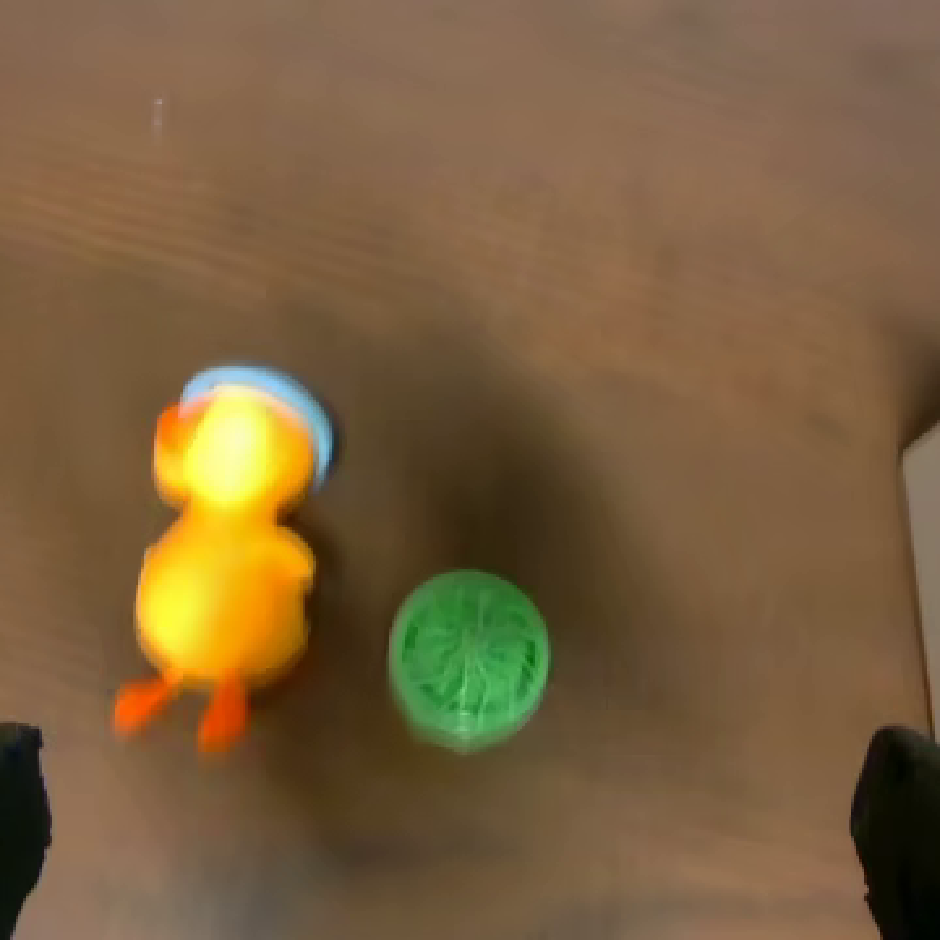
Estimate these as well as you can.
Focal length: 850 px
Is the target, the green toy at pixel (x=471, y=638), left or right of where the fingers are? Right
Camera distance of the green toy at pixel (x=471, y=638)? 27.0 cm
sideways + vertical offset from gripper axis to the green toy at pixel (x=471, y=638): Right by 1.1 cm and down by 9.4 cm
